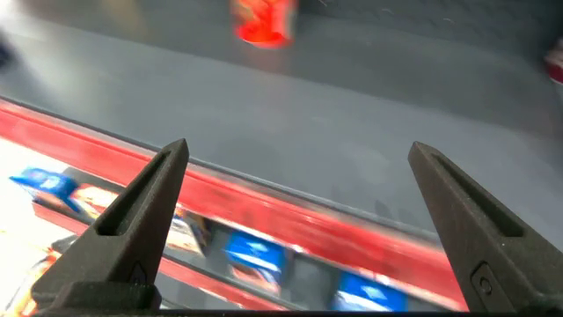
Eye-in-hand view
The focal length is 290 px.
(1) More than 17 centimeters between the camera and the spot at (159, 169)?
A: No
B: Yes
Solution: A
(2) What's the distance from my viewpoint to the grey board at (307, 97)?
A: 31 centimeters
B: 18 centimeters
C: 52 centimeters
D: 11 centimeters
Solution: A
(3) Is the spot at (341, 99) at less than 70 centimeters from the camera?
A: No
B: Yes
Solution: B
(4) What's the depth to the spot at (220, 105)?
A: 53 centimeters
B: 29 centimeters
Solution: B
(5) What's the additional depth of the spot at (547, 32) compared with the spot at (402, 243)?
A: 5 centimeters
B: 11 centimeters
Solution: B
(6) Estimate the distance that separates the spot at (220, 105) and the grey board at (307, 97).
A: 9 centimeters
B: 19 centimeters
Solution: A
(7) Let me check the distance from the spot at (270, 187) to the spot at (209, 125).
A: 9 centimeters
B: 29 centimeters
C: 16 centimeters
D: 53 centimeters
Solution: A
